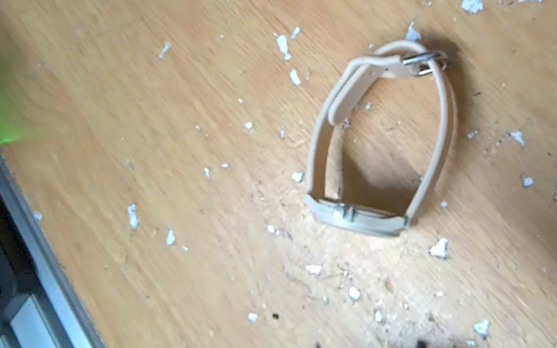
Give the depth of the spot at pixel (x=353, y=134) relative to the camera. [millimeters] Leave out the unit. 192
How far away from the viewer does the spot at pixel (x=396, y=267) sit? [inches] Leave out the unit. 7.2
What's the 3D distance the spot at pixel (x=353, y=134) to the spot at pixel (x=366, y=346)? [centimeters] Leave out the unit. 7.6
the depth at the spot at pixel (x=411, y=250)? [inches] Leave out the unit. 7.1
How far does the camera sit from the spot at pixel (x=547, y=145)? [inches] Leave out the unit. 6.0
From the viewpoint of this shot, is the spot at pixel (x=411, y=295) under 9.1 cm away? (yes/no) No
